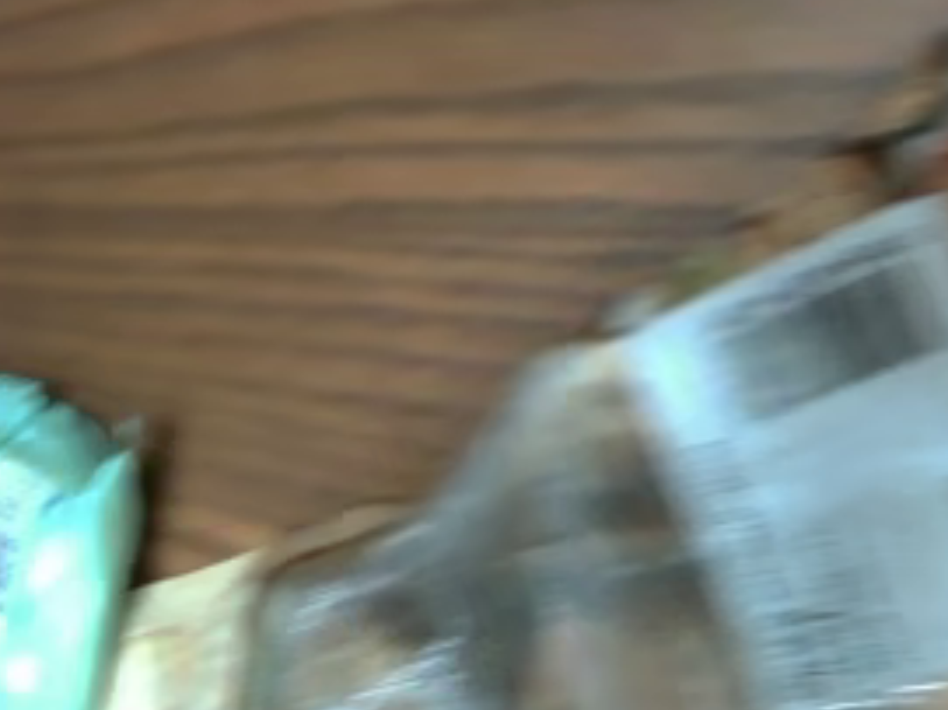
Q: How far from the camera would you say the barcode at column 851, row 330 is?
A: 12.7 cm
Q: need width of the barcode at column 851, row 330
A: 1.1 cm
